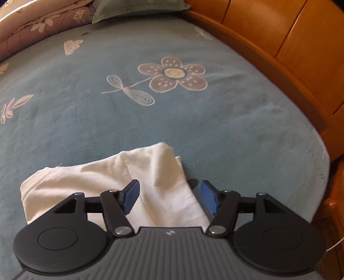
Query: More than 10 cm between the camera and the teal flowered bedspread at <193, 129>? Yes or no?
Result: Yes.
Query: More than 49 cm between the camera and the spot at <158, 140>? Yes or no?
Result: No.
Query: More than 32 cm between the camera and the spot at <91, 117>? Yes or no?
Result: No.
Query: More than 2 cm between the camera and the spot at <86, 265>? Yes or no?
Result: Yes.
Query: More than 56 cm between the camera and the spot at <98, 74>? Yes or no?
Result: No.
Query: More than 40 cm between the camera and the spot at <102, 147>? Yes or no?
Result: No.
